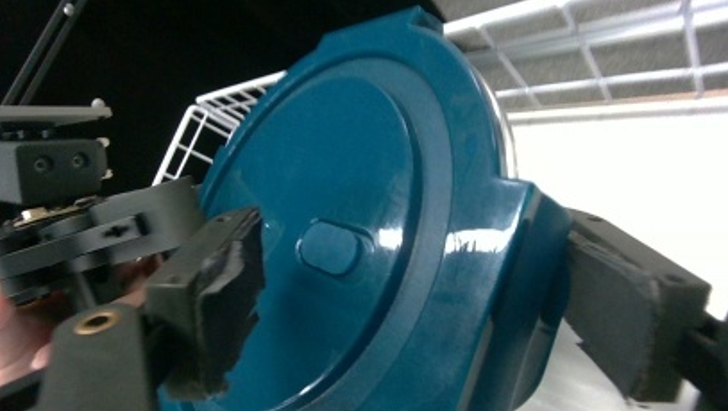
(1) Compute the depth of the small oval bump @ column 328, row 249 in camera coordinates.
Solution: It's 85 millimetres away.
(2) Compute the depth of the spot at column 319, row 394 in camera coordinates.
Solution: It's 94 millimetres away.
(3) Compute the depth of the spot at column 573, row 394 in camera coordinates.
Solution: It's 268 millimetres away.
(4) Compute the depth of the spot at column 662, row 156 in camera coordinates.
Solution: It's 295 millimetres away.
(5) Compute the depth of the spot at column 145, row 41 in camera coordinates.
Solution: It's 1063 millimetres away.
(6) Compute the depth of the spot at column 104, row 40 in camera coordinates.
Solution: It's 983 millimetres away.
